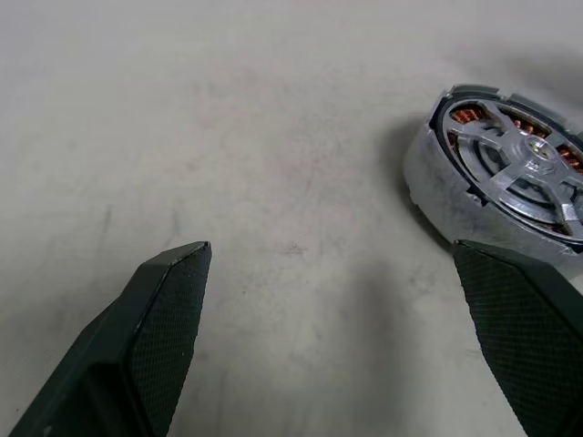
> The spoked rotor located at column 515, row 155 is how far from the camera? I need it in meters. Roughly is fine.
0.15m
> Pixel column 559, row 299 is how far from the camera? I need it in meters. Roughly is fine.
0.07m
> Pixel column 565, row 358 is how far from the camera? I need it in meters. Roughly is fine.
0.06m
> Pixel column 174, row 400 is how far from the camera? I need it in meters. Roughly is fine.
0.07m
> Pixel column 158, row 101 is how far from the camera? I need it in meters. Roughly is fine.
0.17m
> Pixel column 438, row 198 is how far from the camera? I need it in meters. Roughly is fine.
0.14m
